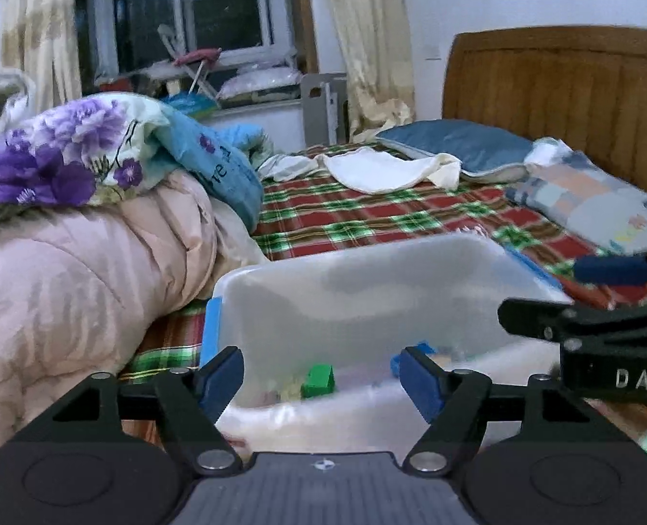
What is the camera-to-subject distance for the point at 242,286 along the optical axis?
12.39 inches

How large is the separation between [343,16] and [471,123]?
107.9 cm

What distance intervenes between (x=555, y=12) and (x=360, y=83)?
1.138m

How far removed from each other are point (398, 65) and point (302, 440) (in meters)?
2.184

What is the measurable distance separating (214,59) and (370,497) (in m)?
2.563

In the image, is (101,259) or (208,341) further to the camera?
(101,259)

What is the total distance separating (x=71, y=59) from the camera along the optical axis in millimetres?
1372

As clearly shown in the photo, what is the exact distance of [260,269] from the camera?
1.059ft

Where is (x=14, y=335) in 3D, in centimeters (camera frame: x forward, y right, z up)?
(24.9, -30.2, -6.9)

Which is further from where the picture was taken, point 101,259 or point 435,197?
point 435,197

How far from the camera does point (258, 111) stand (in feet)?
6.509

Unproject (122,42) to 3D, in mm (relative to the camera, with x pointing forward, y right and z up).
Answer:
(2006, -1490, 1661)

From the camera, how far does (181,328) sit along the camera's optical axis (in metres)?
0.471

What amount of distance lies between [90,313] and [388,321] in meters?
0.330

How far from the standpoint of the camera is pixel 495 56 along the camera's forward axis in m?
1.164

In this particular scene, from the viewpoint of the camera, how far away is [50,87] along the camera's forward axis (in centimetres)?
133.9

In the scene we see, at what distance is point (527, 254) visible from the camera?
0.569 metres

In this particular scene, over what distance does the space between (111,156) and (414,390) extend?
0.447 m

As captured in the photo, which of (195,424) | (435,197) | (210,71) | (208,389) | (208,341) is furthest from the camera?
(210,71)

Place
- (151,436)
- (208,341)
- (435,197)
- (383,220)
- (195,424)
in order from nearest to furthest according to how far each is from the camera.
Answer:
(195,424) < (208,341) < (151,436) < (383,220) < (435,197)

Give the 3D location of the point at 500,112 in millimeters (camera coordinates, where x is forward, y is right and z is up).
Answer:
(1204, 694, 596)

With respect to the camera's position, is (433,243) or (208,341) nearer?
(208,341)

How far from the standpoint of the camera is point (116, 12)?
1.872 meters
